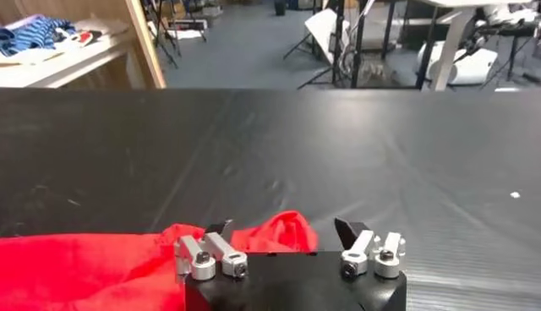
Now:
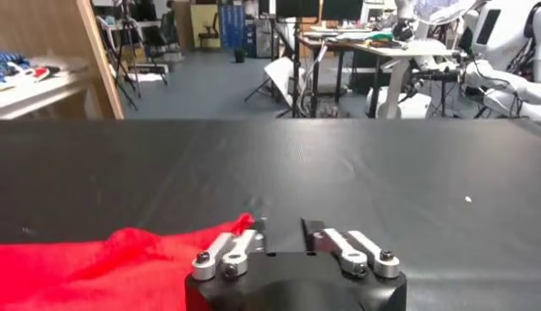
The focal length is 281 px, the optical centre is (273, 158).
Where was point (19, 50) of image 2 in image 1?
[68, 14]
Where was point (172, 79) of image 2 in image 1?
[210, 35]
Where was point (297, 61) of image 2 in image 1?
[340, 14]
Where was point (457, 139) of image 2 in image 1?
[514, 119]
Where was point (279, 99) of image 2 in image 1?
[320, 56]
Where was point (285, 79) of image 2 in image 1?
[327, 34]
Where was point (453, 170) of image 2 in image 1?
[501, 157]
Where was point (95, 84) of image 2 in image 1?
[134, 47]
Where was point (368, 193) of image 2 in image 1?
[397, 182]
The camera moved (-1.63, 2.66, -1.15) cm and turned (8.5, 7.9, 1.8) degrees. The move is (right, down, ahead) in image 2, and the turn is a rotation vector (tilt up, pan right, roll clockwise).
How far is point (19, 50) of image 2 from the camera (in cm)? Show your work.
Same point in image 1: (68, 14)
Lens distortion: small
Without the rotation = (68, 14) rotated by (-8.5, -7.9, -1.8) degrees = (14, 57)
Parallax in y = 57 - 50 = 7 px, too small to triangulate
Estimated depth ≈ 116.8 cm
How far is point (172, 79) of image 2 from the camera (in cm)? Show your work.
Same point in image 1: (210, 35)
Lens distortion: small
Without the rotation = (210, 35) rotated by (-8.5, -7.9, -1.8) degrees = (169, 81)
Parallax in x = 169 - 172 = -3 px, too small to triangulate
Estimated depth ≈ 425.5 cm
